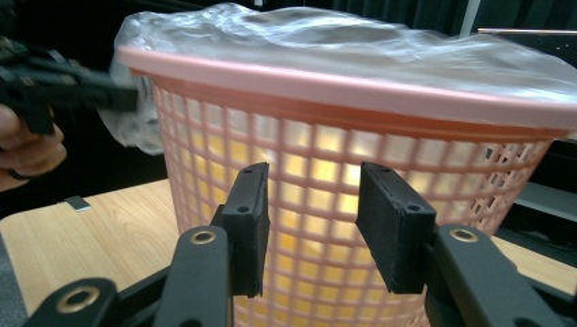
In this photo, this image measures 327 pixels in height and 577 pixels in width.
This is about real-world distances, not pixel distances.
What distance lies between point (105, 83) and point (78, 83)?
0.68 inches

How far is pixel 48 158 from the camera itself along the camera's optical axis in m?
0.254

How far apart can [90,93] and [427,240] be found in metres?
0.235

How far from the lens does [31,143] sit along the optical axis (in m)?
0.236

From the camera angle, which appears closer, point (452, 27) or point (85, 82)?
point (85, 82)

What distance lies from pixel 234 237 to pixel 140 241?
40.1cm

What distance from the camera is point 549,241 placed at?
1.761 metres

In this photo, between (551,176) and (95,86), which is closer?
(95,86)

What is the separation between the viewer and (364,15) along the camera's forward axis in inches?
85.49

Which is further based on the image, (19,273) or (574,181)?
(574,181)

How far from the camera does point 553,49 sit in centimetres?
148.5

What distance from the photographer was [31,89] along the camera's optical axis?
7.75 inches

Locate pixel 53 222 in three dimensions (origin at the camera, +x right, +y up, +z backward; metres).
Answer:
(-0.338, -0.084, -0.424)

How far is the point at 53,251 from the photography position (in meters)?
0.372

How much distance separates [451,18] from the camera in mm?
1856

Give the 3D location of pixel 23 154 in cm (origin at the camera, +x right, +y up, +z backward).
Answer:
(-21.1, 0.8, -23.5)

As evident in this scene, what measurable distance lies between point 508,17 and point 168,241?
214.3 centimetres
